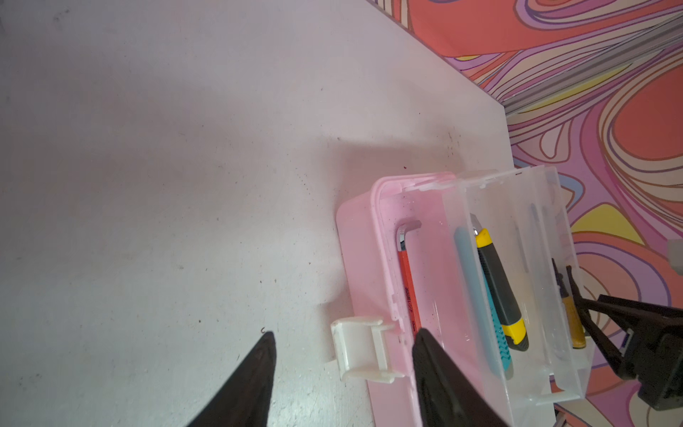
the white handle at (360, 348) depth: 21.4 centimeters
deeper of pixel (268, 402) and pixel (398, 233): pixel (398, 233)
pixel (479, 122) observed depth: 53.0 centimeters
pixel (138, 32) camera range: 18.0 centimeters
